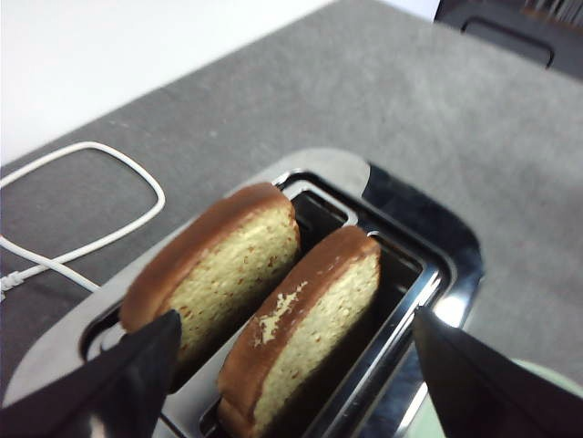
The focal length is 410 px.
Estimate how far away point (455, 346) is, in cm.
9.4
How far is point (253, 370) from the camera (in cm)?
15.8
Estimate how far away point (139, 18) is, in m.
0.547
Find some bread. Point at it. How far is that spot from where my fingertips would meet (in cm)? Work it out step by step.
Where the fingertips would meet: at (301, 318), depth ≈ 12.3 cm
Bread: at (312, 309), depth ≈ 16.9 cm
Forward = object depth - fingertip depth = 16.9 - 12.3 = 4.6 cm
Right of the fingertips ≈ 0.5 cm
Down from the fingertips ≈ 0.7 cm
Distance = √(forward² + right² + down²) = √(4.6² + 0.5² + 0.7²) = 4.7 cm
